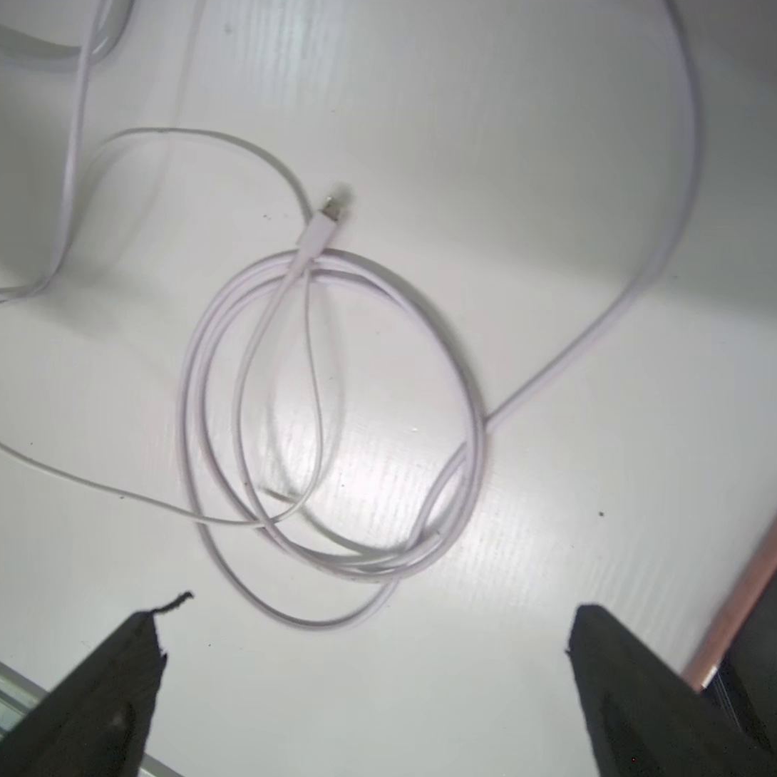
Alignment to the loose white connector near (x=331, y=211), two components please: lateral and vertical.
Answer:
0.6 inches to the left, 2.0 inches up.
Along the approach direction, how far is the loose white connector near (x=331, y=211) past the fingertips?
Answer:
Roughly 5.9 inches.
